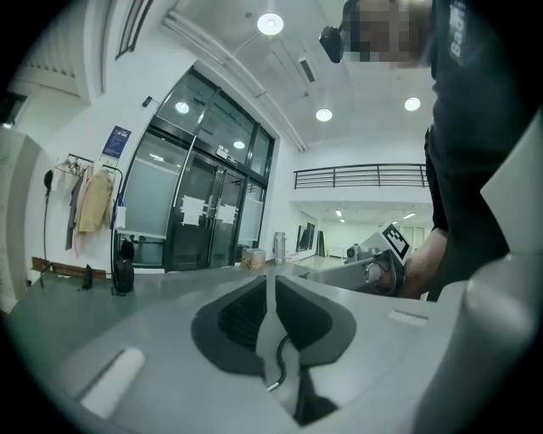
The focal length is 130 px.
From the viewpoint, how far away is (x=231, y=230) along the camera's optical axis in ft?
10.18

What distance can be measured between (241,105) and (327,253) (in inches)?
327.72

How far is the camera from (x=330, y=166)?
4.07 metres

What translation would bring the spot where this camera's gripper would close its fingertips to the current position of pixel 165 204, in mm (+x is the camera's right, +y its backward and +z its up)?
(-1893, -1807, 215)

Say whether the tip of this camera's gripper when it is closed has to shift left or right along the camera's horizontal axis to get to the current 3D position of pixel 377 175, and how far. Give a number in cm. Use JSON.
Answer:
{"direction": "right", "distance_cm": 317.8}

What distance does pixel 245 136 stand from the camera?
3382mm

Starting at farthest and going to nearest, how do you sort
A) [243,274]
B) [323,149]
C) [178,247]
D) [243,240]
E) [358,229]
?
[358,229] > [323,149] > [243,240] > [243,274] > [178,247]

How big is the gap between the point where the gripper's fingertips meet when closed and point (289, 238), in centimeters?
484.9

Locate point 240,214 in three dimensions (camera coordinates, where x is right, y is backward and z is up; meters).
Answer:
(-0.798, -3.291, -0.031)

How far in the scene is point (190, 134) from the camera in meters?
2.04

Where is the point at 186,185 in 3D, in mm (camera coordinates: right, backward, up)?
(-1631, -2174, 550)

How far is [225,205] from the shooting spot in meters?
2.94

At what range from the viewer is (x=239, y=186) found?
10.655 feet

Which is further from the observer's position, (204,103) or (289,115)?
(289,115)

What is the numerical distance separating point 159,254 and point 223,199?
1.76 m

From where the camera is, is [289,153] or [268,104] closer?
[268,104]

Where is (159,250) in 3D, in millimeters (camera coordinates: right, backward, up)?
(-2020, -1830, -667)

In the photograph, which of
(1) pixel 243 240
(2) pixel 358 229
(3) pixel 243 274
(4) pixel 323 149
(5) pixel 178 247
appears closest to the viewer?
(5) pixel 178 247

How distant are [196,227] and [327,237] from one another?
288.05 inches

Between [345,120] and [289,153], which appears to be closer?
[345,120]

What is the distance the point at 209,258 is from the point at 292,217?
10.870ft

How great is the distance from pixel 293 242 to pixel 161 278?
4490 mm

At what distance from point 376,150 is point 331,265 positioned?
15.798 feet

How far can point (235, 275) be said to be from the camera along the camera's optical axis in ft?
8.24

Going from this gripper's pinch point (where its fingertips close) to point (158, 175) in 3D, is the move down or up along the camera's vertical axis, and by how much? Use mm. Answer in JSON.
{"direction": "up", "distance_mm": 719}

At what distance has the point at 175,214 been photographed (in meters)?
2.04

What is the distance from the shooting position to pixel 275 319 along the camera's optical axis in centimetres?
131.7
